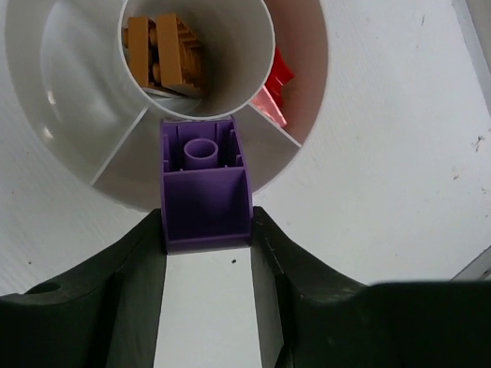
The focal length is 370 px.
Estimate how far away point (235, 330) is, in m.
0.303
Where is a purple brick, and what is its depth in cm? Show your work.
Pixel: (205, 183)
Opposite edges: (201, 122), (210, 249)
Apparent size = sqrt((210 - 201)^2 + (249 - 122)^2) = 127 px
Physical size: about 5.1 cm
Distance from the camera = focal length * physical size / apparent size = 370 * 5.1 / 127 = 14.9 cm
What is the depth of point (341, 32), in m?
0.293
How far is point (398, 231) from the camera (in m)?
0.340
